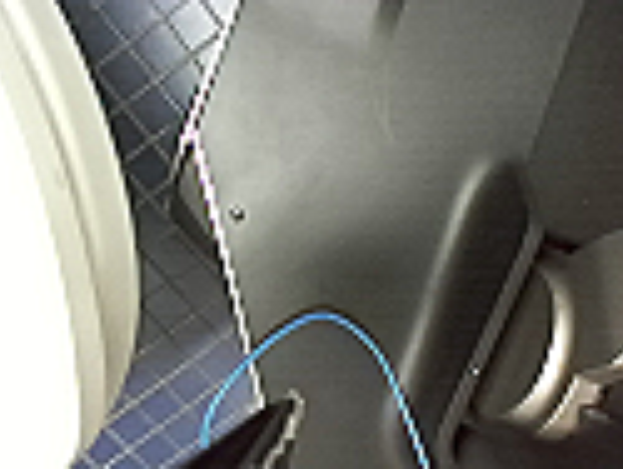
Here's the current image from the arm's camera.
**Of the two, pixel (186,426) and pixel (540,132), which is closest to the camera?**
Pixel (540,132).

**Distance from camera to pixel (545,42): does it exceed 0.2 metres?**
Yes.

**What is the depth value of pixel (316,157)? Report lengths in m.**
Around 0.302 metres.

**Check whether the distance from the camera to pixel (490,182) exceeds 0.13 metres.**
Yes.

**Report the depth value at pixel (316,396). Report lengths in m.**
Around 0.311 metres.

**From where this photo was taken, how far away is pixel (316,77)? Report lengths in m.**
Around 0.300 metres.

